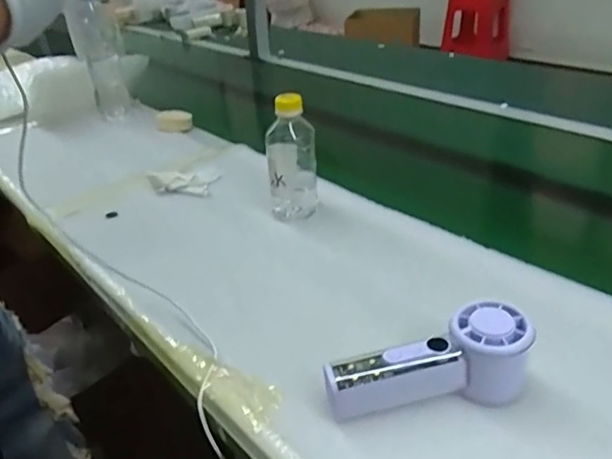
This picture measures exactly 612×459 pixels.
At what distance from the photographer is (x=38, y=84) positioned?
93.8cm

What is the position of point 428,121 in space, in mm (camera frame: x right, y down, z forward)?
(266, -236, 1168)

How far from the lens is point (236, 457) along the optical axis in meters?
0.43

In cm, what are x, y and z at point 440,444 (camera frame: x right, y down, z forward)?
(9.7, 15.5, 38.7)

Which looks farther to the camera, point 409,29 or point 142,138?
point 409,29

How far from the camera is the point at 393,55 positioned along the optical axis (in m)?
1.53

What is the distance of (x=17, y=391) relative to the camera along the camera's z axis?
632 mm

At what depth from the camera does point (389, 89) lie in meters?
1.12

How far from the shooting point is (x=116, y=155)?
112.9 centimetres

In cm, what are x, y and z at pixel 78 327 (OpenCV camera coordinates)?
(-43.7, 18.8, 102.8)

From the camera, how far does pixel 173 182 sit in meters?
0.74

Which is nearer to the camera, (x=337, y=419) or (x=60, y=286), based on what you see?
(x=337, y=419)

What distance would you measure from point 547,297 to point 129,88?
0.91 meters

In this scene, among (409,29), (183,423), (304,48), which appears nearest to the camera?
(183,423)

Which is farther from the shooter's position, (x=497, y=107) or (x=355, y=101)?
(x=355, y=101)

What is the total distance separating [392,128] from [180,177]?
0.59 metres

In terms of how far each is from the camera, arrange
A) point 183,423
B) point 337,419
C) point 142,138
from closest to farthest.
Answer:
point 337,419, point 183,423, point 142,138

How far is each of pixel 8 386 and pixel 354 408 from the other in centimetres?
44.4

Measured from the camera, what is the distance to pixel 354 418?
0.38 meters

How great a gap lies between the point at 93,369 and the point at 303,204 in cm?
61.2

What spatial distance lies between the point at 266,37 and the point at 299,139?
0.88 metres

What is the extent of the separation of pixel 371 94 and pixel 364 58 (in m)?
0.45

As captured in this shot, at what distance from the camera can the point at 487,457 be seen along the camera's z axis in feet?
1.26
